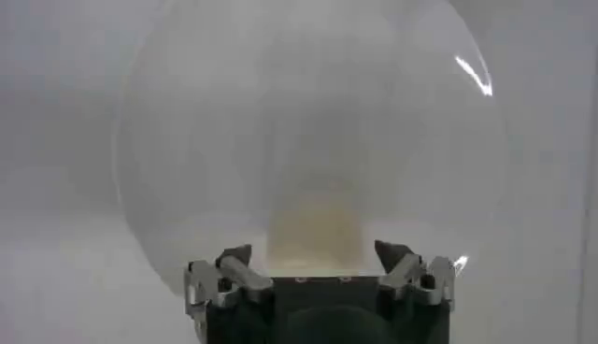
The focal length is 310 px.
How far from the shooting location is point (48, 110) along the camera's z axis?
21.8cm

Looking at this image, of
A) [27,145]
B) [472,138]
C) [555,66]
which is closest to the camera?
[27,145]

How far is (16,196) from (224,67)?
17.6cm

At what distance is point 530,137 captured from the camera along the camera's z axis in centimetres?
29.5

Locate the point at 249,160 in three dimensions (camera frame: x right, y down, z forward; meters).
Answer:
(-0.041, -0.013, 0.242)

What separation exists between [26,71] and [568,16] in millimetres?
472

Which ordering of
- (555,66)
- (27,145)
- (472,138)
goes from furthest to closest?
(555,66) > (472,138) > (27,145)

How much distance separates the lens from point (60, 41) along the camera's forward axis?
217 millimetres

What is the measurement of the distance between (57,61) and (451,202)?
335 millimetres

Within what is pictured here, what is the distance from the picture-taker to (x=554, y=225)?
1.002ft

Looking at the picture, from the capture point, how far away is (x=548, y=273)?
30.7 centimetres

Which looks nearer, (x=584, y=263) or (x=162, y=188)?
(x=162, y=188)

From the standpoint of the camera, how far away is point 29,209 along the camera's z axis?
218 millimetres

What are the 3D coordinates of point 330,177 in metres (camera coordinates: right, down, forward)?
(0.024, 0.001, 0.255)

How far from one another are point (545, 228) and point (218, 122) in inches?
13.03

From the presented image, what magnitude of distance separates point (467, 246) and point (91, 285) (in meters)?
0.321

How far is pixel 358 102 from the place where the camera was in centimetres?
25.5

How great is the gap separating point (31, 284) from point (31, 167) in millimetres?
85

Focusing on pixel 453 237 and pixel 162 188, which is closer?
pixel 162 188

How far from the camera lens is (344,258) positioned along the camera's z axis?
0.259 metres

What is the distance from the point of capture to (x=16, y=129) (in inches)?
8.45

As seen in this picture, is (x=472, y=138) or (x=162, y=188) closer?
(x=162, y=188)

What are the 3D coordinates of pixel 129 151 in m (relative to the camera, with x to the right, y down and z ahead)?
(-0.123, -0.018, 0.217)
